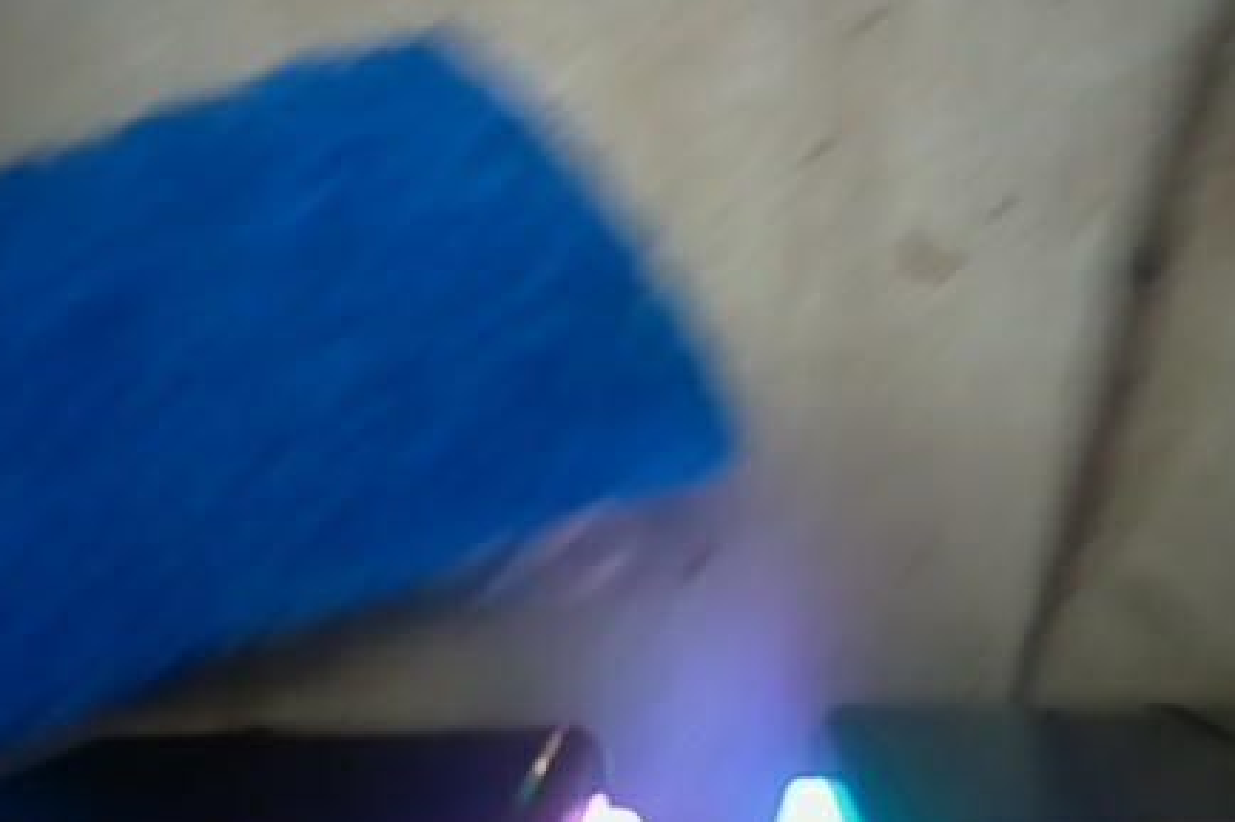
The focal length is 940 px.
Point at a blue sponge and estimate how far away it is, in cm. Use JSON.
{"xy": [166, 393], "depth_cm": 4.6}
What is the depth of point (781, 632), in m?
0.07
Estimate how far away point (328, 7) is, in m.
0.06
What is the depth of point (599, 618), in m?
0.07
